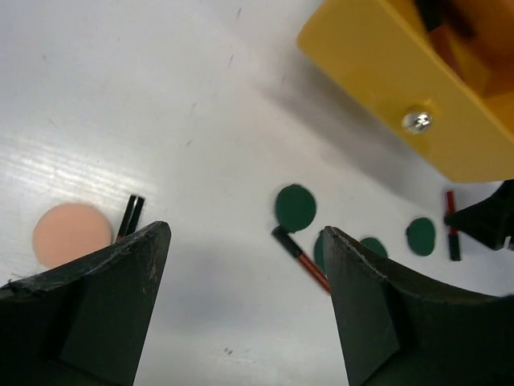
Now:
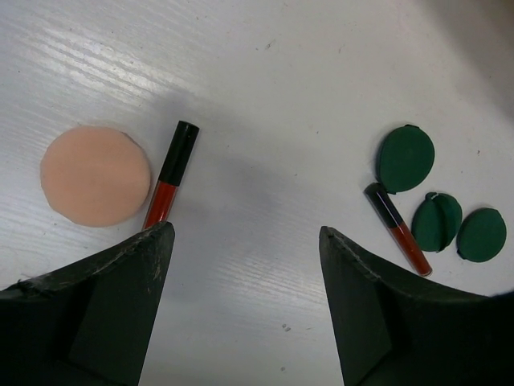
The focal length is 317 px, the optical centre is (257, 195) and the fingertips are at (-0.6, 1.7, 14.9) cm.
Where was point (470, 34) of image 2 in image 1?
[322, 125]
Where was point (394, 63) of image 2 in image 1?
[275, 147]
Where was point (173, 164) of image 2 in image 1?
[128, 224]
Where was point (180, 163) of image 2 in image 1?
[132, 223]
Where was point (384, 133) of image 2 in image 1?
[277, 191]
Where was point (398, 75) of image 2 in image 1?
[279, 153]
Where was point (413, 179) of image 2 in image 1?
[305, 220]
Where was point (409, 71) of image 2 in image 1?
[286, 150]
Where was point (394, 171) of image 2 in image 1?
[290, 216]
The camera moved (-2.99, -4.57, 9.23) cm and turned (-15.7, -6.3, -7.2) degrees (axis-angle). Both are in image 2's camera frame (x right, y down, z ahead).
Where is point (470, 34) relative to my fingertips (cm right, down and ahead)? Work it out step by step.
In image 1: (322, 125)
Lens distortion: small
With the camera's turn undone = (322, 125) rotated by (15.7, 6.3, 7.2) degrees = (384, 34)
Shift in x = 384 - 470 = -86 px
Pixels from centre = 384 - 257 = 127 px
Depth = (focal length × move right - pixels from centre × move ahead) / shift = (317 × (-2.99) - 127 × 9.23) / (-86) = (-947.83 - 1172.21) / (-86) = -2120.04 / (-86) = 24.7 cm
Right of the camera ≈ 16.9 cm
Down from the camera ≈ -12.7 cm
Offset = (right, down, depth) - fingertips = (16.9, -12.7, 24.7) - (-0.6, 1.7, 14.9) = (17.5, -14.4, 9.8) cm
Would the fingertips close on that exact spot? no
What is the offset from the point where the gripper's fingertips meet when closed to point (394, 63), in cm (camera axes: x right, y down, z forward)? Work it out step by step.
In image 1: (275, 147)
Lens distortion: small
With the camera's turn undone = (275, 147) rotated by (15.7, 6.3, 7.2) degrees = (326, 56)
Shift in x = 326 - 394 = -68 px
Pixels from centre = 326 - 257 = 69 px
Depth = (focal length × move right - pixels from centre × move ahead) / shift = (317 × (-2.99) - 69 × 9.23) / (-68) = (-947.83 - 636.87) / (-68) = -1584.7 / (-68) = 23.3 cm
Right of the camera ≈ 10.2 cm
Down from the camera ≈ -9.8 cm
Offset = (right, down, depth) - fingertips = (10.2, -9.8, 23.3) - (-0.6, 1.7, 14.9) = (10.8, -11.5, 8.4) cm
Would the fingertips close on that exact spot? no
